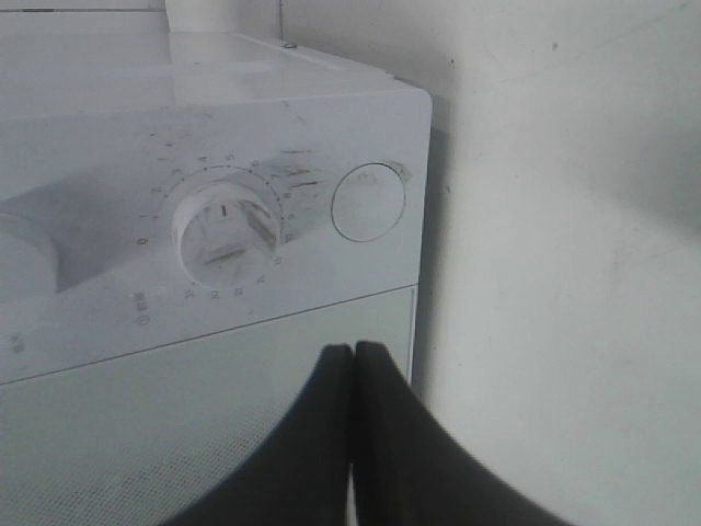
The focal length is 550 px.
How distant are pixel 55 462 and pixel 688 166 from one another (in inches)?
9.58

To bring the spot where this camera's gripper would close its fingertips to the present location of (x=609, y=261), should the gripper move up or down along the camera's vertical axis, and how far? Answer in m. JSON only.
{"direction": "up", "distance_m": 0.025}

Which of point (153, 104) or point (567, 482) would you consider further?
point (567, 482)

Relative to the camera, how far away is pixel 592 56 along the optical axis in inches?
6.92

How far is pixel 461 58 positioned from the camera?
0.235 m

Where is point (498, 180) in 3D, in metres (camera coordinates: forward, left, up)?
(0.224, -0.061, 0.026)

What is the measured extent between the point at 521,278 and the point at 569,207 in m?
0.039

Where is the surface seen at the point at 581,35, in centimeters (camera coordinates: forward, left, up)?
(17.8, -7.5, 6.7)

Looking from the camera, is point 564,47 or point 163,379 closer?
point 564,47

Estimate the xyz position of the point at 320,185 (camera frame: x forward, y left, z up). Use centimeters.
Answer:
(21.9, 1.2, 2.3)

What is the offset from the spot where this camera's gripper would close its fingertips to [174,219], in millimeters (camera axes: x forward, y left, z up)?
(76, 63, 40)

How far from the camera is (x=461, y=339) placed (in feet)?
0.874

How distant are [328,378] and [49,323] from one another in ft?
0.459

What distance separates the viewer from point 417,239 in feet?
0.822

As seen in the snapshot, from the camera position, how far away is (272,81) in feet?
0.777

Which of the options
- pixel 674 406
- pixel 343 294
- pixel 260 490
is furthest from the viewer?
pixel 343 294

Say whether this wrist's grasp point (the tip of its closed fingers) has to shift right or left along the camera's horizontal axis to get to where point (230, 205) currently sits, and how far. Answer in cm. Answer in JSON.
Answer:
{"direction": "left", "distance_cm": 4.2}

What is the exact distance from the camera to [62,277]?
0.190 metres

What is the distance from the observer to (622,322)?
18.0cm

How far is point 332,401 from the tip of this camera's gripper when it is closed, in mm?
30

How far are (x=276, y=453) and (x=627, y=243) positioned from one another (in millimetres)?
142

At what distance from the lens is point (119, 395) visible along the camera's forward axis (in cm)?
21.7

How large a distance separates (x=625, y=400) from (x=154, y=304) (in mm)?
170

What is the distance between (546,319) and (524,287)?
0.050 feet

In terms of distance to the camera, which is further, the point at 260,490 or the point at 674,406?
the point at 674,406

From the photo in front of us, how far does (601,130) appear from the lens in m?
0.177

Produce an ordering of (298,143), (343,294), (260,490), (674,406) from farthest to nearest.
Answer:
(343,294)
(298,143)
(674,406)
(260,490)
